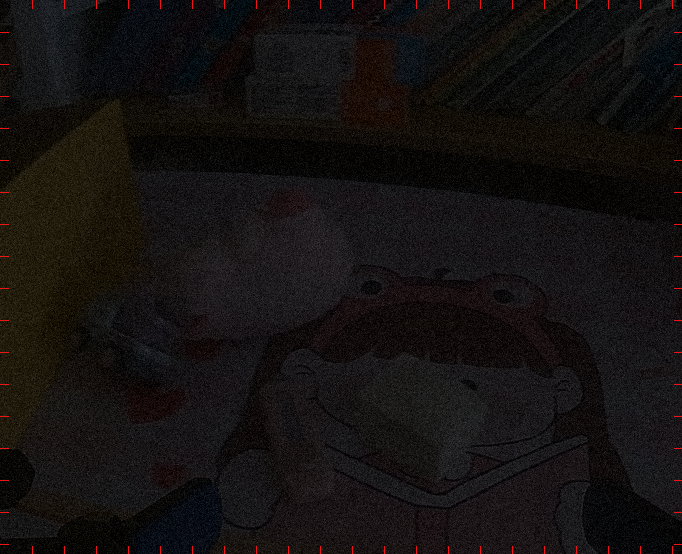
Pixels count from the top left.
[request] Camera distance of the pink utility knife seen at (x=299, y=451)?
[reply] Roughly 25.9 cm.
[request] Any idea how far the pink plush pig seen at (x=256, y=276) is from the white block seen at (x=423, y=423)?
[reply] approx 11.9 cm
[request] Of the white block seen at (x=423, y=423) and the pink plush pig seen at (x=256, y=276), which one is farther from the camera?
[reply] That would be the pink plush pig.
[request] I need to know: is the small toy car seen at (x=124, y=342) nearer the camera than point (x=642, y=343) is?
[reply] yes
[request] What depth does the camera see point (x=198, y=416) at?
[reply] Roughly 29.8 cm from the viewpoint.
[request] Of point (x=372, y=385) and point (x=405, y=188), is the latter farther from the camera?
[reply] yes
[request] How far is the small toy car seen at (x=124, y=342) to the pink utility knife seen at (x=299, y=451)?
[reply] It's about 10.8 cm.
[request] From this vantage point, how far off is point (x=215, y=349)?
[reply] About 34.0 cm from the camera.
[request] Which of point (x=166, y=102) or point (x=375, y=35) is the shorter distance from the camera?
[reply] Point (x=375, y=35) is closer.
